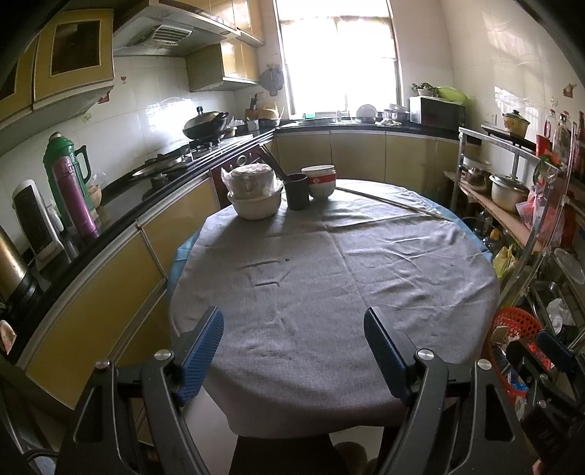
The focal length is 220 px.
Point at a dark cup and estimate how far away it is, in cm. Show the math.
Location: (297, 187)
Edge pixels: (285, 192), (308, 191)
Apparent span = √((308 - 285)² + (192 - 191)²) = 23 px
Actual span ≈ 7.3 cm
Depth = focal length · actual span / apparent span = 220 · 7.3 / 23 = 69.8 cm
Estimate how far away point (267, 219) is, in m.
0.699
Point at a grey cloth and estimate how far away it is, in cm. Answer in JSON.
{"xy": [293, 281], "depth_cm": 46.7}
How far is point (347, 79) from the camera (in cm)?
168.8
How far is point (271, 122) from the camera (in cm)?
181.5
